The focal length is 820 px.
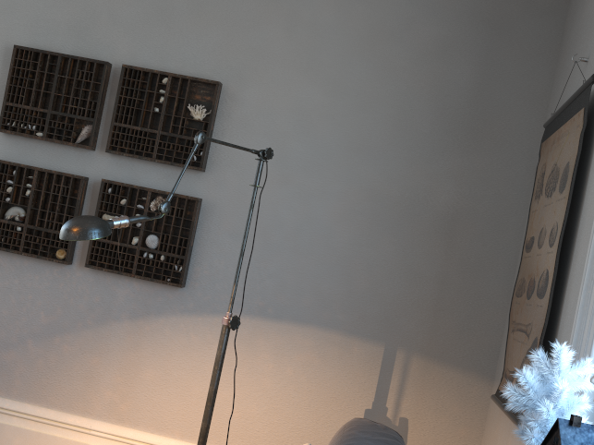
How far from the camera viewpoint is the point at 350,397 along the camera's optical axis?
3.63 meters

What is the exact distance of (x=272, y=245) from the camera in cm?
372

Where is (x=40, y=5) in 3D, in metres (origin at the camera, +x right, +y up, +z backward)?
(-1.23, 1.04, -3.93)

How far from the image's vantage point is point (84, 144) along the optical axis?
384cm

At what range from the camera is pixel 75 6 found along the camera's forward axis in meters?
3.91

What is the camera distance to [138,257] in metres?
3.72

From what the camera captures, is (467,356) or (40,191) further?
(40,191)

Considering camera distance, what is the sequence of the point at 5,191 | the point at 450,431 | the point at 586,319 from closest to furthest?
1. the point at 586,319
2. the point at 450,431
3. the point at 5,191

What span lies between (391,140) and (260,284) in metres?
0.88

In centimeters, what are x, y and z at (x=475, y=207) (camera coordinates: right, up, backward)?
(79, 7, -363)

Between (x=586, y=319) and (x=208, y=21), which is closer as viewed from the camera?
(x=586, y=319)

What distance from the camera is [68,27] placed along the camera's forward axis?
3899 mm

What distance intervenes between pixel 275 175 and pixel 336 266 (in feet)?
1.63

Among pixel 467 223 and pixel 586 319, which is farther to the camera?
pixel 467 223

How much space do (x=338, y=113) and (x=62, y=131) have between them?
1302mm

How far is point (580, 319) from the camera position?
213cm

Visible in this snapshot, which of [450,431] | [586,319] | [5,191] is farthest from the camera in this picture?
[5,191]

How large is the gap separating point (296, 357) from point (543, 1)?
193 centimetres

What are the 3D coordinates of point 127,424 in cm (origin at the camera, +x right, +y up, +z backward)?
(-77, -92, -373)

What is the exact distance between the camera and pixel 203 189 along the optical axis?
3.77 m

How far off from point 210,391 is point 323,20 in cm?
181

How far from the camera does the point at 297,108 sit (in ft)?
12.3

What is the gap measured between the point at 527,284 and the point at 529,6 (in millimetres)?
1390
